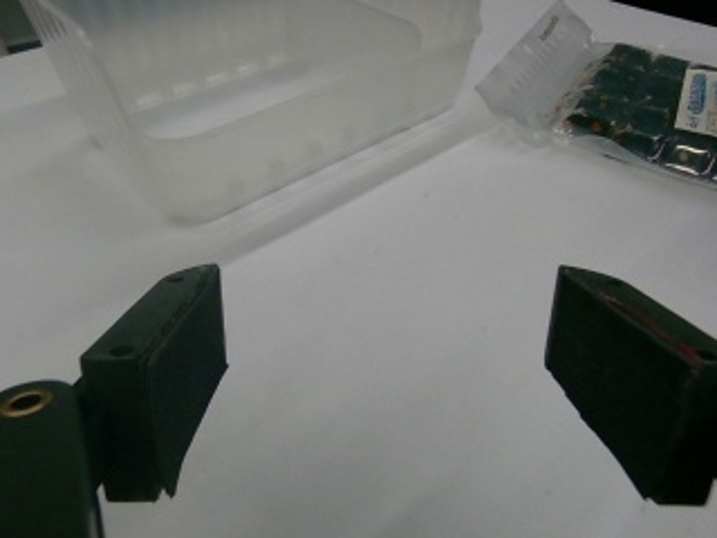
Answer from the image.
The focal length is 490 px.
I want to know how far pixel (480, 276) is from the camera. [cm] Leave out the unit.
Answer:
22.7
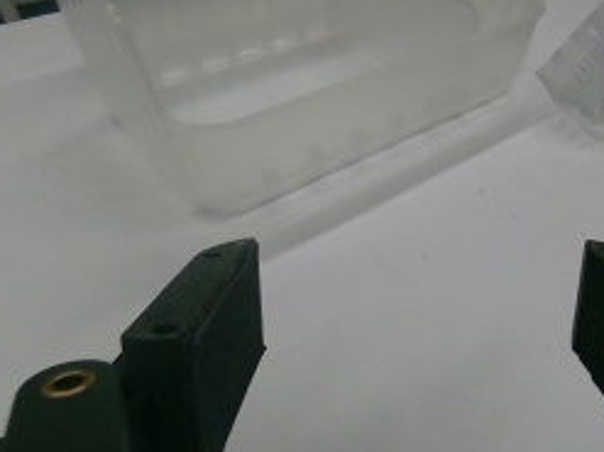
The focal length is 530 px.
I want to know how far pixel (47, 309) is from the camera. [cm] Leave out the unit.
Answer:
21.6
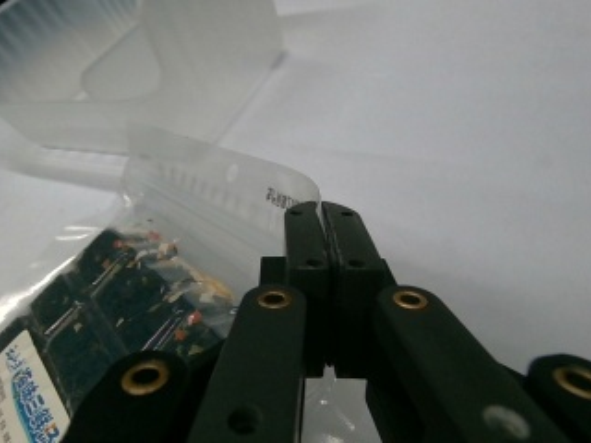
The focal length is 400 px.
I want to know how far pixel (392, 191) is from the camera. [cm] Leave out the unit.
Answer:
17.4
